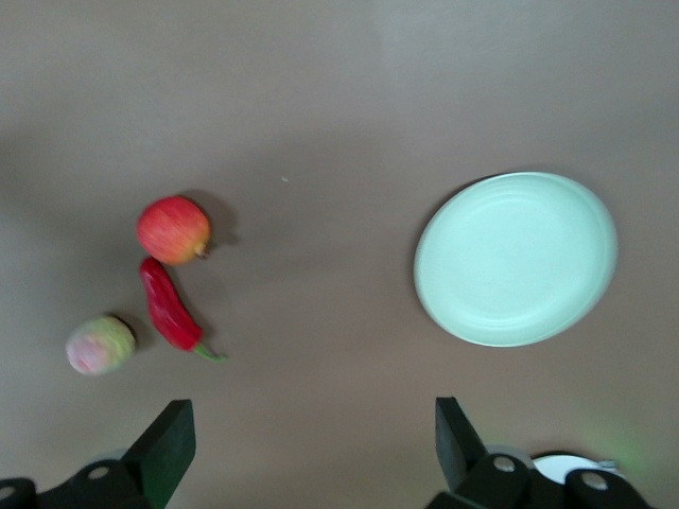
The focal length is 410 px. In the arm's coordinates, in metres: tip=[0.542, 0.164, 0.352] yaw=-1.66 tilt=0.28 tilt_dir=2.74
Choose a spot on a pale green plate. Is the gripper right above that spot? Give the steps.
Pale green plate: pixel (515, 257)
Where the gripper would land: (355, 195)
Gap right in the image ≈ 0.195 m
Gap up in the image ≈ -0.073 m
Image right, in the arm's axes = (cos(yaw), sin(yaw)) = (cos(-1.66), sin(-1.66)) = (-0.089, -0.996)
Image up, in the arm's axes = (-sin(yaw), cos(yaw)) = (0.996, -0.089)
Move = gap right × image right + gap up × image up = 0.195 × (-0.089, -0.996) + (-0.073) × (0.996, -0.089) = (-0.090, -0.188) m
New position = tip + move = (0.542, 0.164) + (-0.090, -0.188) = (0.452, -0.024) m
Distance to move = √((-0.090)² + (-0.188)²) = 0.208 m
Lined up (within 0.02 m)? 0.208 ≥ 0.02, so no
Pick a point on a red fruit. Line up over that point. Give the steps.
Red fruit: pixel (173, 227)
Where the gripper would land: (355, 195)
Gap right in the image ≈ -0.203 m
Gap up in the image ≈ -0.025 m
Image right, in the arm's axes = (cos(yaw), sin(yaw)) = (cos(-1.66), sin(-1.66)) = (-0.089, -0.996)
Image up, in the arm's axes = (-sin(yaw), cos(yaw)) = (0.996, -0.089)
Move = gap right × image right + gap up × image up = -0.203 × (-0.089, -0.996) + (-0.025) × (0.996, -0.089) = (-0.007, 0.204) m
New position = tip + move = (0.542, 0.164) + (-0.007, 0.204) = (0.535, 0.368) m
Distance to move = √((-0.007)² + 0.204²) = 0.204 m
Lined up already (within 0.02 m)? 0.204 ≥ 0.02, so no
